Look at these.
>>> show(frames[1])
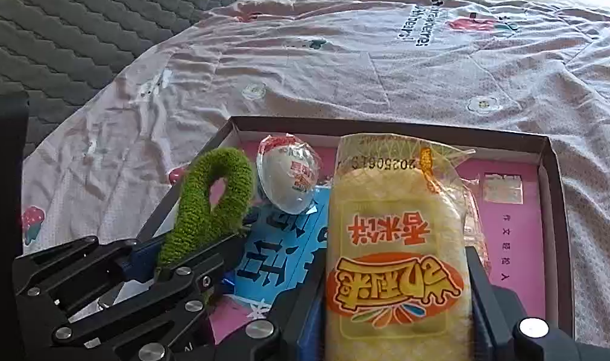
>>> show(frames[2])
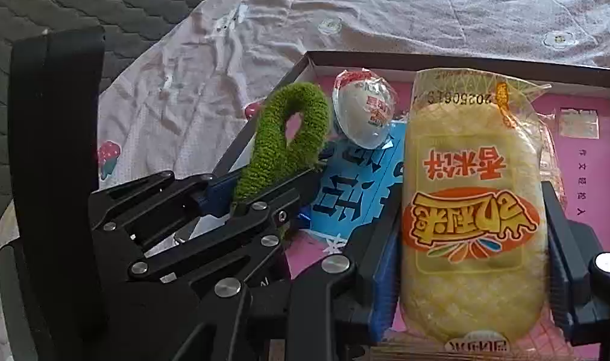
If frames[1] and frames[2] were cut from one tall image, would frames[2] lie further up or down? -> down
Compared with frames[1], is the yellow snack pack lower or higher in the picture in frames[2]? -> higher
